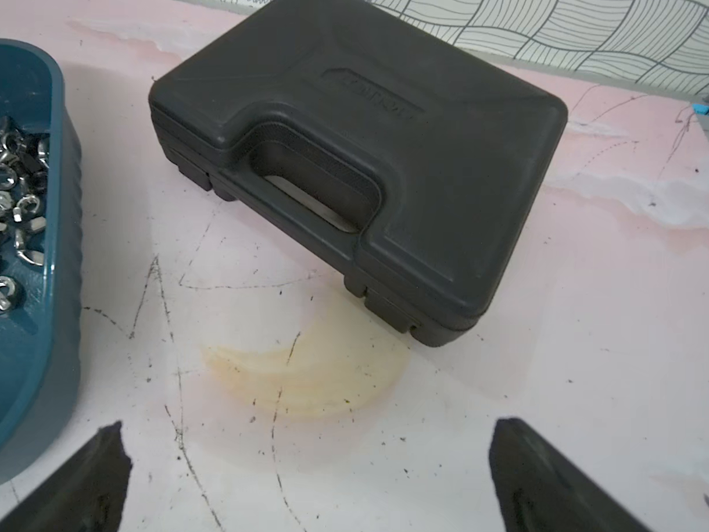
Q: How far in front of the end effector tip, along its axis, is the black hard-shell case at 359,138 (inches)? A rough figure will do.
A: 7
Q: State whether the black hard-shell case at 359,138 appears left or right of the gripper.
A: right
